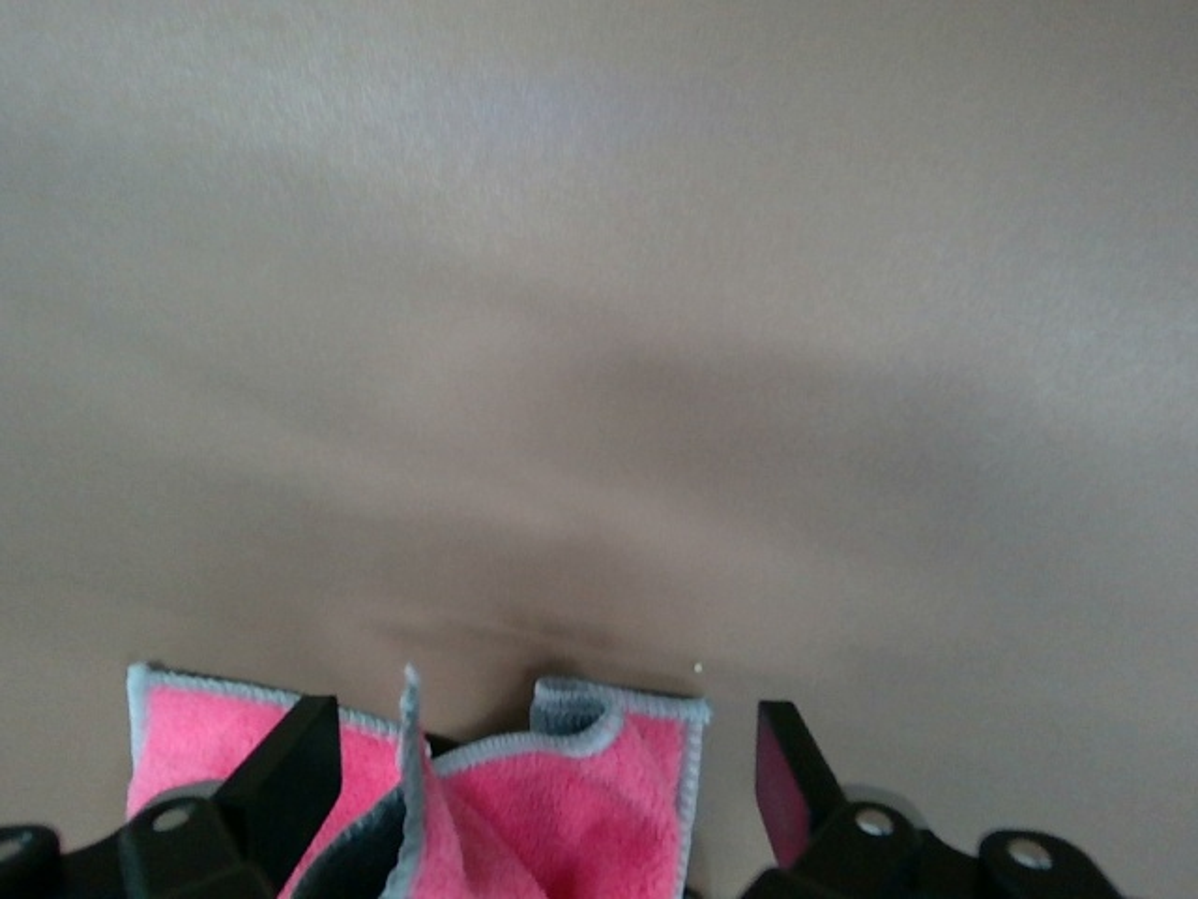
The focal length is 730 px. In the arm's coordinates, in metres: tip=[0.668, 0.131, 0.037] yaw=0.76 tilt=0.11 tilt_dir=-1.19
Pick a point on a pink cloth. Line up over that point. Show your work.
Pink cloth: at (543, 796)
Going straight down, the gripper lands at: (569, 635)
Offset right in the picture ≈ -0.006 m
Offset up in the picture ≈ -0.037 m
Picture right, in the arm's axes = (cos(yaw), sin(yaw)) = (cos(0.76), sin(0.76)) = (0.725, 0.689)
Picture up, in the arm's axes = (-sin(yaw), cos(yaw)) = (-0.689, 0.725)
Move = offset right × picture right + offset up × picture up = -0.006 × (0.725, 0.689) + (-0.037) × (-0.689, 0.725) = (0.021, -0.031) m
Target = tip + move = (0.668, 0.131) + (0.021, -0.031) = (0.689, 0.100) m
Length of the move = √(0.021² + (-0.031)²) = 0.037 m
Lined up to begin with (within 0.02 m)? 0.037 ≥ 0.02, so no
